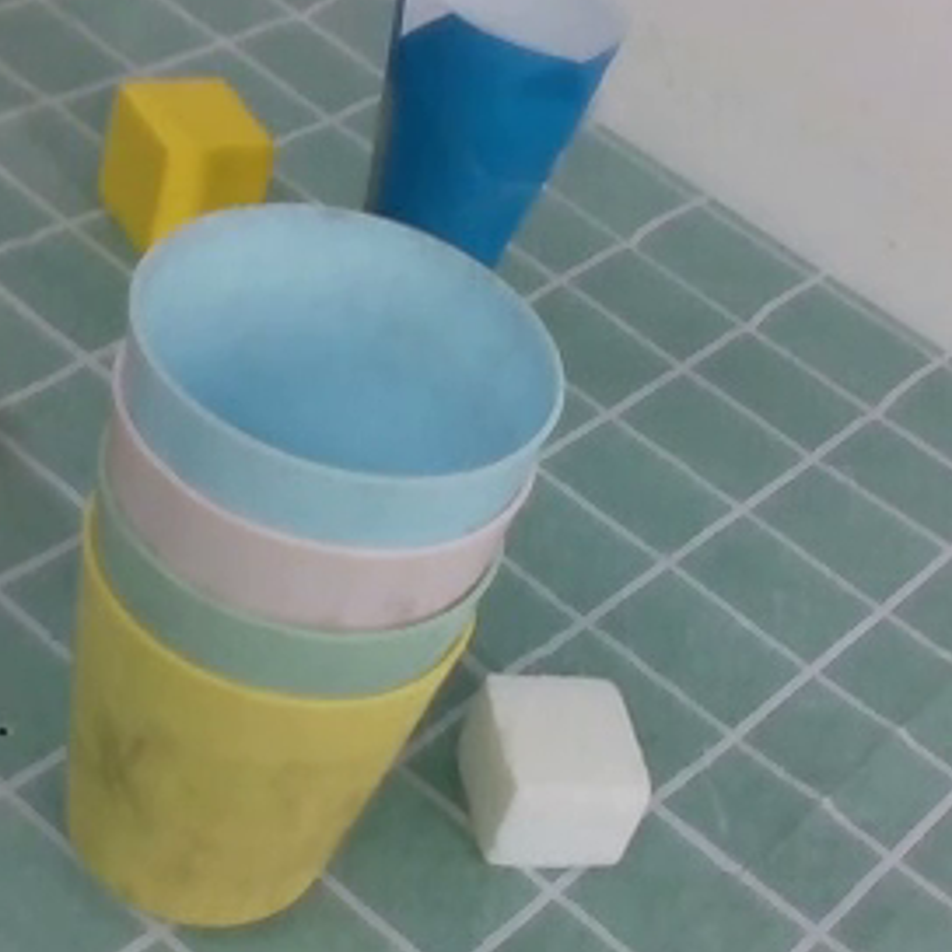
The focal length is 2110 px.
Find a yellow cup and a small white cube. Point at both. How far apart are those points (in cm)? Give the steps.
Yellow cup: at (218, 792), depth ≈ 44.1 cm
Small white cube: at (554, 771), depth ≈ 49.7 cm
Offset in the image plane ≈ 7.8 cm
Depth offset = 49.7 - 44.1 = 5.6 cm
Total distance = √(offset in the image plane² + depth offset²) = √(7.8² + 5.6²) = 9.6 cm
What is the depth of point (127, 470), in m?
0.374
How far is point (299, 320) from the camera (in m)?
0.381
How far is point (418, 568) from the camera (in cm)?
37.2
